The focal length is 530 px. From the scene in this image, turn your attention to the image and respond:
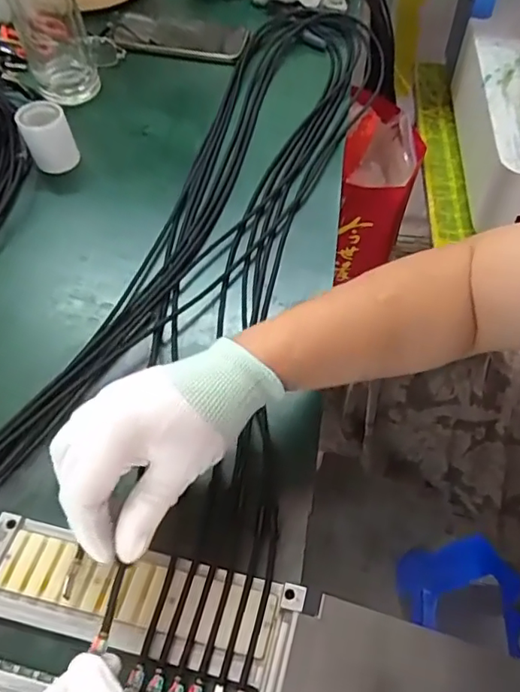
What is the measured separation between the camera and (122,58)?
2.139 ft

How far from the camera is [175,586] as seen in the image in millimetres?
334

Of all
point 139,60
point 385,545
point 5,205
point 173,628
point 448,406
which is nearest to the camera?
point 173,628

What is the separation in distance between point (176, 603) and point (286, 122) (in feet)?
1.64

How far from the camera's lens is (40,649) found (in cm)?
33.0

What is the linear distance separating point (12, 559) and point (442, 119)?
0.86m

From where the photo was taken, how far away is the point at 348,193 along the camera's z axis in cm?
69.5

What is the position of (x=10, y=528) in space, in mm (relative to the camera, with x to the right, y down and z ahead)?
(-154, 115, 364)

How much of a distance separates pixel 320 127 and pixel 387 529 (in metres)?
0.77

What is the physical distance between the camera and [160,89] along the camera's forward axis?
626 millimetres

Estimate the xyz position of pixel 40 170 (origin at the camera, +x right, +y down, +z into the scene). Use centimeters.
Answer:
(-20.9, -17.5, 55.7)

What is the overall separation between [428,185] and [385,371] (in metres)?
0.50

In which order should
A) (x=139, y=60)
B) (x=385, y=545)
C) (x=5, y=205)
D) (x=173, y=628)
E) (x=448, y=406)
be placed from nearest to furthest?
(x=173, y=628) < (x=448, y=406) < (x=5, y=205) < (x=139, y=60) < (x=385, y=545)

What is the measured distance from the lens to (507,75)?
27.57 inches

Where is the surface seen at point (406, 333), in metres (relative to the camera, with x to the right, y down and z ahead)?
(0.104, -0.009, 0.354)

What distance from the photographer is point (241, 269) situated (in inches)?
18.76

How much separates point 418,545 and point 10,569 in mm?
834

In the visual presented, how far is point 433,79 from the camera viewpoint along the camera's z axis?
0.88 m

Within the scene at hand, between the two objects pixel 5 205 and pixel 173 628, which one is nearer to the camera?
pixel 173 628

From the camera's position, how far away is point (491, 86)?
2.257 ft

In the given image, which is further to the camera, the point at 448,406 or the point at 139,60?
the point at 139,60

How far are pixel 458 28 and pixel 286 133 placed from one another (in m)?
0.51

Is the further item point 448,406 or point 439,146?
point 439,146
